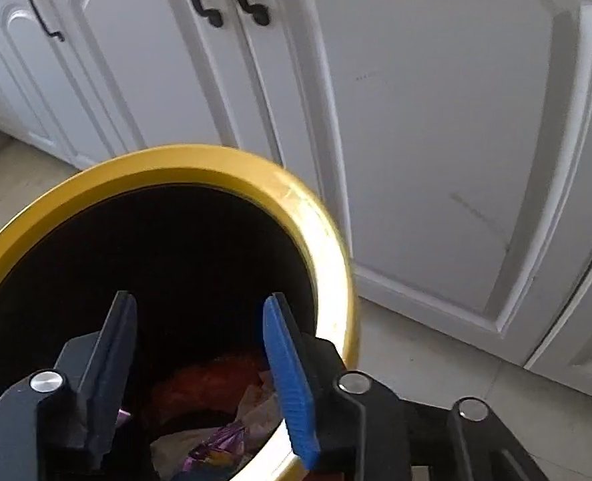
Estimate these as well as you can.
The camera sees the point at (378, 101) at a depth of 36.1 cm.
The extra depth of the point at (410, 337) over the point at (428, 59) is 33.6 cm.
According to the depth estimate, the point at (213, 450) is 30.4 cm from the camera.
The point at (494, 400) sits 54.3 cm from the camera.
